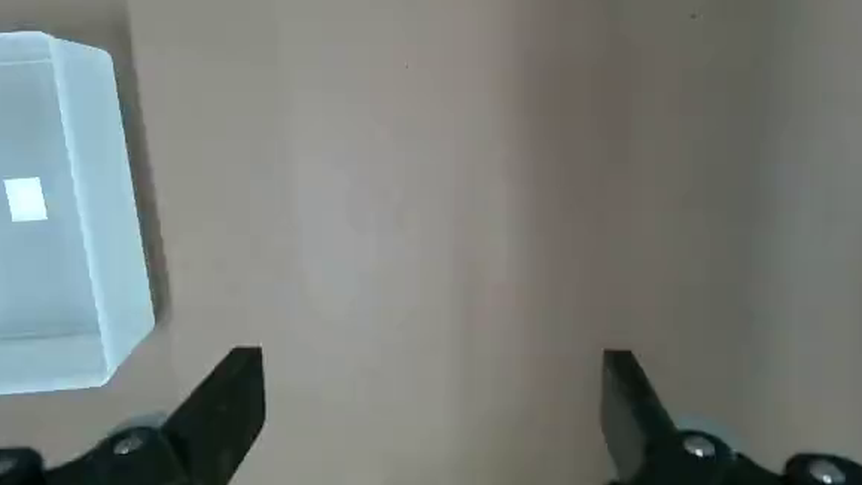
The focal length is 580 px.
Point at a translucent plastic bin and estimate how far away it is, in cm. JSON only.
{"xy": [69, 289], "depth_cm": 61.4}
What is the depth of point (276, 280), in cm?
62.3
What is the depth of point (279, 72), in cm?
59.1
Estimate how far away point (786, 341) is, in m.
0.648
